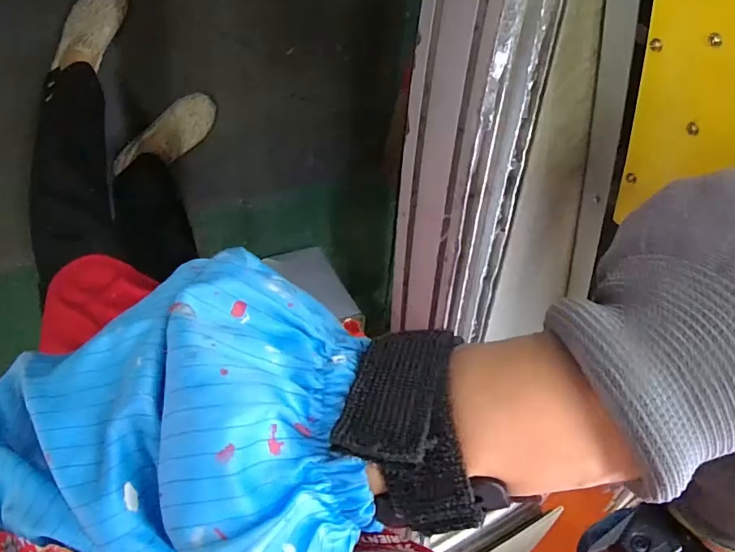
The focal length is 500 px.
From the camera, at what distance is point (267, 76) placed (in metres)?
0.948

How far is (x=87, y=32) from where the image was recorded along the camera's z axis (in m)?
0.657

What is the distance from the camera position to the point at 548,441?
0.365 feet

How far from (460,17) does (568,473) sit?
0.764 feet

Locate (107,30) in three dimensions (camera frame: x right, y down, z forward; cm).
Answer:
(-46.6, -37.7, 68.5)

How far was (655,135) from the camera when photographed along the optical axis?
0.831 feet

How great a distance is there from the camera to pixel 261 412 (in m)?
0.119

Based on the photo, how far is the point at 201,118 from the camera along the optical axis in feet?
2.915

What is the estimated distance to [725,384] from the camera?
9.6 cm

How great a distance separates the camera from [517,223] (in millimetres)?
326

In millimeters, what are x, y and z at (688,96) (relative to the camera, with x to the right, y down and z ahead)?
(170, -96, 215)

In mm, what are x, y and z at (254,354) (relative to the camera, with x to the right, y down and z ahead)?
(-31, 22, 134)

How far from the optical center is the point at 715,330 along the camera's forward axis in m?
0.099
